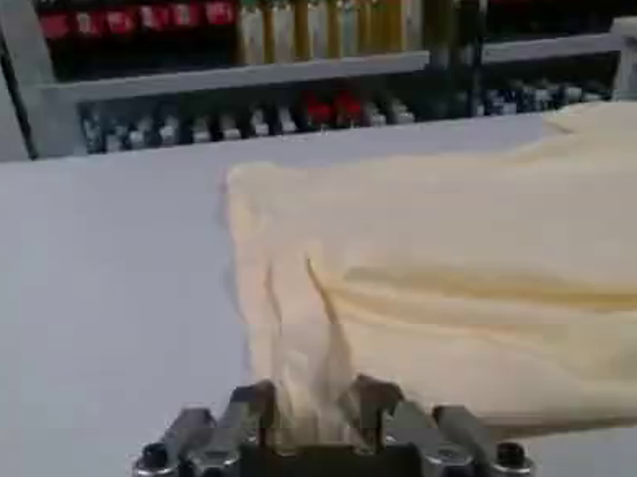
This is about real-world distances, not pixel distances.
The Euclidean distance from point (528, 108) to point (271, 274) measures 4.1 feet.
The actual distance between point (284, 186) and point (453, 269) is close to 0.6 feet.
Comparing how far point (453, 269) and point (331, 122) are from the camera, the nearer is point (453, 269).
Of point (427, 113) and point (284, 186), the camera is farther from point (427, 113).
